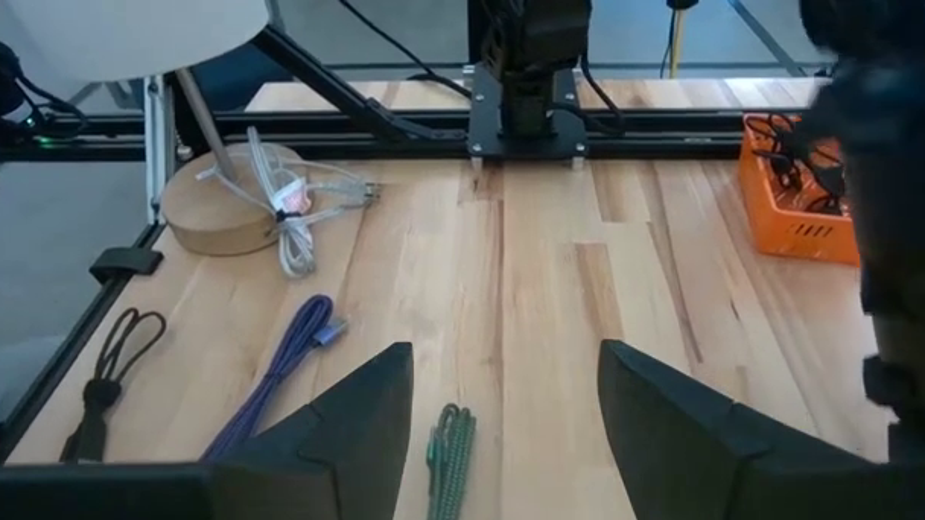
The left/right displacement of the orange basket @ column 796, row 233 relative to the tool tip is 0.264 meters right.
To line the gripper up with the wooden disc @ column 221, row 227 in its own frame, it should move 0.223 meters left and 0.056 meters down.
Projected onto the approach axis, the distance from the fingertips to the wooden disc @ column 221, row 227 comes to 0.327 meters.
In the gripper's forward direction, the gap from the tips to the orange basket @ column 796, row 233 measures 0.295 meters.
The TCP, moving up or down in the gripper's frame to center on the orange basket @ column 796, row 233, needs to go 0.052 meters down.
